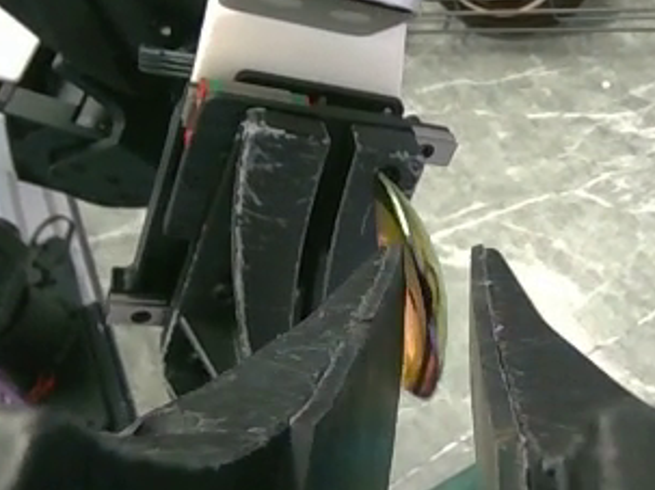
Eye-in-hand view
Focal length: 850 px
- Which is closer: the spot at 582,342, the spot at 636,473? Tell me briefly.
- Going with the spot at 636,473.
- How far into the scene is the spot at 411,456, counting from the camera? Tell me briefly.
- 55.8cm or so.
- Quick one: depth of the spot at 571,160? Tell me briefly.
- 61.7cm or so.
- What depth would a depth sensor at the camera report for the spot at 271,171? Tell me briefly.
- 22.4cm or so.
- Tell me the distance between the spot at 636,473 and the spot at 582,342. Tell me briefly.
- ~54.1cm
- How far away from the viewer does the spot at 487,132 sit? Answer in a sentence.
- It's about 66.0cm away.
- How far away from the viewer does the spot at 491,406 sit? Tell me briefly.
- About 8.1cm.
